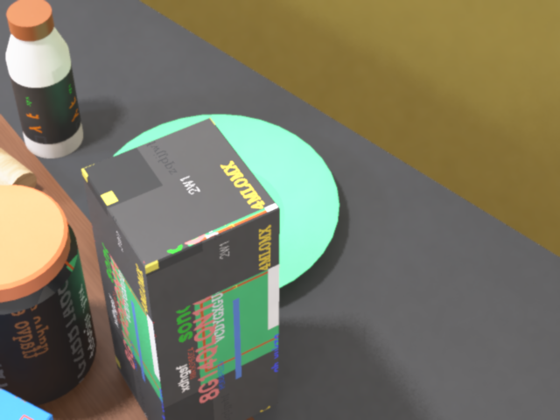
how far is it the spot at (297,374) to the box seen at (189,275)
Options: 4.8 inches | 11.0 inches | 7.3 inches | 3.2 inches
7.3 inches

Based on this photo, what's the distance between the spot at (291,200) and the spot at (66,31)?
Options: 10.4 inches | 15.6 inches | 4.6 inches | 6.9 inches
10.4 inches

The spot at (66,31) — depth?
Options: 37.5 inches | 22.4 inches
37.5 inches

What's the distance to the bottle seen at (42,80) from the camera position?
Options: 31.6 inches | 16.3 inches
31.6 inches

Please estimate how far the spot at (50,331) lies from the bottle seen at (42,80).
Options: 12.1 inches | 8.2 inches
8.2 inches

